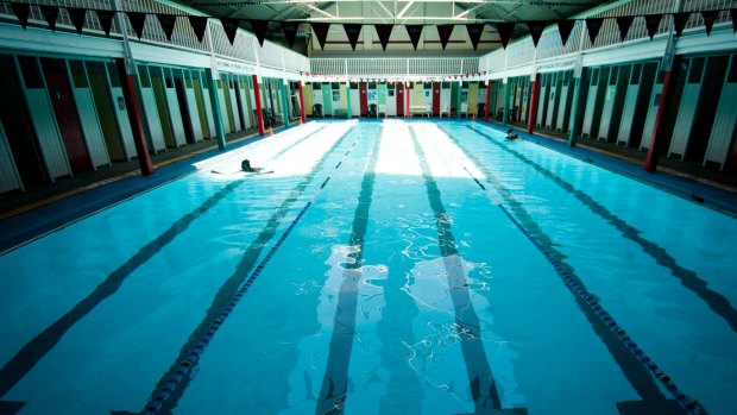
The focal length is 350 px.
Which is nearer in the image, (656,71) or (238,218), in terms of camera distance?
(238,218)

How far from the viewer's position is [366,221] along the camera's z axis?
215 inches

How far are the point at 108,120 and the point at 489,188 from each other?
933cm

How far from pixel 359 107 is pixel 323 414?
77.4 ft

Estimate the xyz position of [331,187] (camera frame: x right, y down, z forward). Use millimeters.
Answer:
(-792, -427, 7363)

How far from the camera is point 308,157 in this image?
10492 millimetres

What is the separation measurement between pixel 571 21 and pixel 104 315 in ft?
27.3

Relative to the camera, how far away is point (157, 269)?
4137 mm

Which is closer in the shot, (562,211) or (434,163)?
(562,211)

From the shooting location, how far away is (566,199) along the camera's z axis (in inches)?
249

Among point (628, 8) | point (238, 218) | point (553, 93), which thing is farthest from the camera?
point (553, 93)

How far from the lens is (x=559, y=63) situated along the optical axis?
11328 mm

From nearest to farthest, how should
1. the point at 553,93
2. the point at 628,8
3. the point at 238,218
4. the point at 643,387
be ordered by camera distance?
the point at 643,387
the point at 238,218
the point at 628,8
the point at 553,93

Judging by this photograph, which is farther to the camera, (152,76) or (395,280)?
(152,76)

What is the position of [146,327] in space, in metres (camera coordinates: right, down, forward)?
(-1.98, 1.07, 3.10)

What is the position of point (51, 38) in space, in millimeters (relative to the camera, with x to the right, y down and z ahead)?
(-5244, -2794, 5762)

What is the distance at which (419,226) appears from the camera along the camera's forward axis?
5.25 metres

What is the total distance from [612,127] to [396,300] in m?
11.2

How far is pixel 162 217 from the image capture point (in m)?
5.77

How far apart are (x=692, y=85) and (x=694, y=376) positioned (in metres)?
8.49

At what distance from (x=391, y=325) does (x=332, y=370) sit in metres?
0.70

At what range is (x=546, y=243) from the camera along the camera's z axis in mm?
4641

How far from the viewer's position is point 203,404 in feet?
7.57
